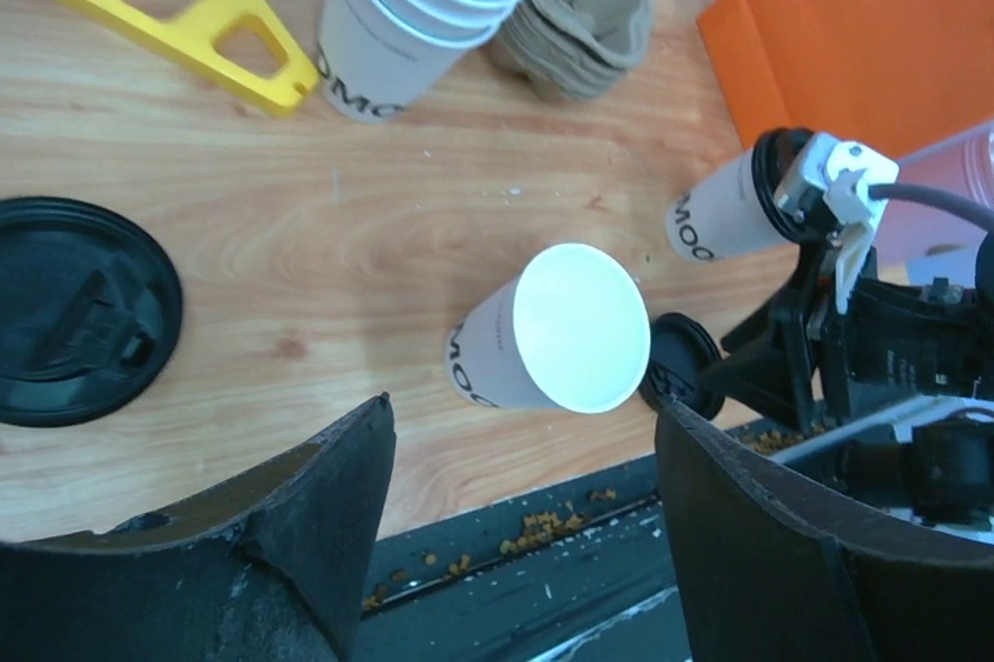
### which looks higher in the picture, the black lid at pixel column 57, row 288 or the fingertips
the black lid at pixel column 57, row 288

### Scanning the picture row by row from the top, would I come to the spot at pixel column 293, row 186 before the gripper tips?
yes

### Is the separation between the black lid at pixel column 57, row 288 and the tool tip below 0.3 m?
yes

